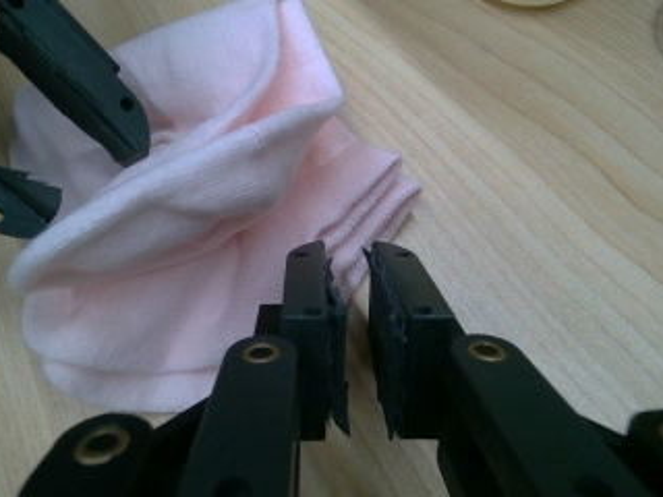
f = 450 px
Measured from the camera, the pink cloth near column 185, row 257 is 93 mm away.
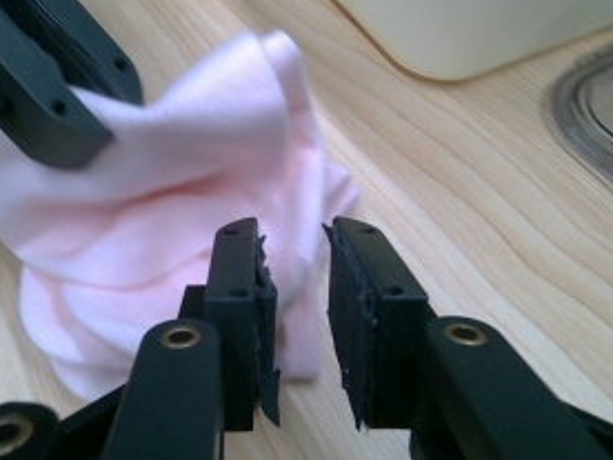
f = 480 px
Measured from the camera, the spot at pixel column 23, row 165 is 93 mm away.
